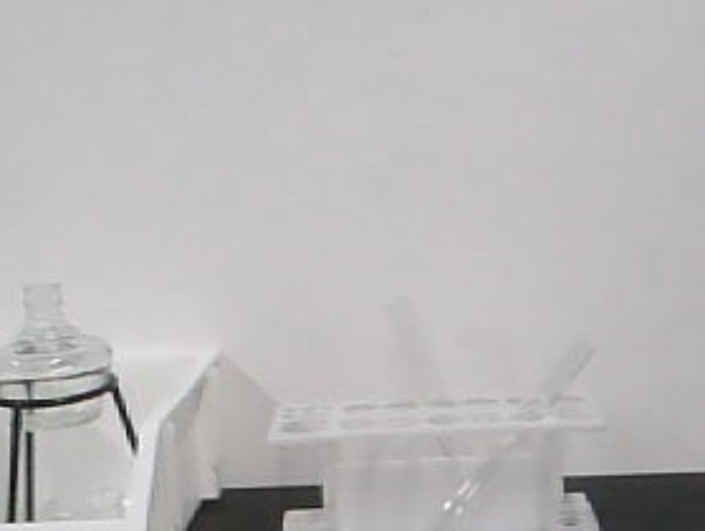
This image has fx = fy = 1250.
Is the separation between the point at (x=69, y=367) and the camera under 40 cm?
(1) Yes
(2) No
2
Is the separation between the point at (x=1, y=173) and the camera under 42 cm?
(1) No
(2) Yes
1
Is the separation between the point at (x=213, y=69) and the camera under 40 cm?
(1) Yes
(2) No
2
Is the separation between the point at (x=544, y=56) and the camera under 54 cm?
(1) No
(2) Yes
1
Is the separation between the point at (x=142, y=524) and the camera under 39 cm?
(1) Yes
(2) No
2
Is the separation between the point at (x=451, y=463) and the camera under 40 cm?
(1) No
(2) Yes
1
